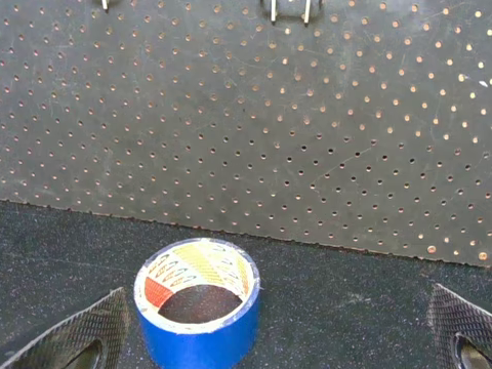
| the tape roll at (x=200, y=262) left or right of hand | left |
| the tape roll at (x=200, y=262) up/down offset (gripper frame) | down: 12.3 centimetres |
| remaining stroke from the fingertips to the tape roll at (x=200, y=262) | 15.2 centimetres |
